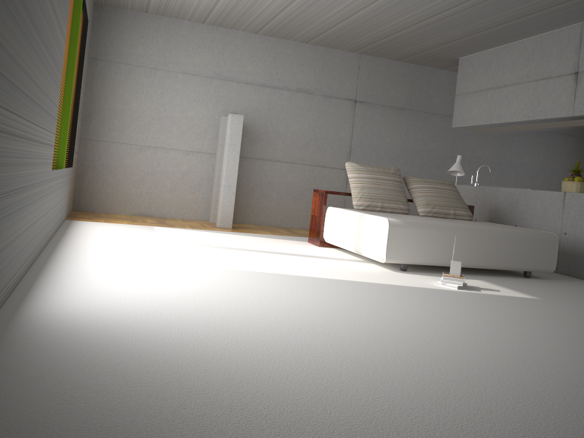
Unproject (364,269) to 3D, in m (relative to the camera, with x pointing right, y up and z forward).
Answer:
(0.72, -0.49, 5.43)

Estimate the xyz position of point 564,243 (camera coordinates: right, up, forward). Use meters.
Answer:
(3.35, -0.30, 6.79)

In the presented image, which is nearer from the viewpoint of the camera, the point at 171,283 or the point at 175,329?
the point at 175,329

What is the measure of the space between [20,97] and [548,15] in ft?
20.5

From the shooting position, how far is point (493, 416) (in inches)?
82.3

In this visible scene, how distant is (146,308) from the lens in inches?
120

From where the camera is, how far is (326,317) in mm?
3299

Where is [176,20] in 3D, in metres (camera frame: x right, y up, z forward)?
(-1.82, 3.12, 8.34)

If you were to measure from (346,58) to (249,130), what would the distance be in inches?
85.1

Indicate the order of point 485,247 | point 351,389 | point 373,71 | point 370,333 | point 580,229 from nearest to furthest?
point 351,389 → point 370,333 → point 485,247 → point 580,229 → point 373,71

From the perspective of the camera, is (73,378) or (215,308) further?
(215,308)

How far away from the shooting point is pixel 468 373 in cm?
255

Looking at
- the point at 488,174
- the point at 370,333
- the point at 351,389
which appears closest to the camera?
the point at 351,389

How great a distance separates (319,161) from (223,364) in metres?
7.26

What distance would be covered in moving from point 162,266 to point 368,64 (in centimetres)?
642

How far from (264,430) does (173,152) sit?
23.7 ft

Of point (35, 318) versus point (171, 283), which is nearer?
point (35, 318)

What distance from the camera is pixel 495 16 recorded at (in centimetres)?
676

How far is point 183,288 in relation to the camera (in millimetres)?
3651

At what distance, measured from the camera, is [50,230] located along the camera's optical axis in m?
4.99

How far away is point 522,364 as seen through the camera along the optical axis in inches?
110

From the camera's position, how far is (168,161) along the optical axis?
8531 mm

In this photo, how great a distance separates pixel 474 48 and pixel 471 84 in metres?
0.59
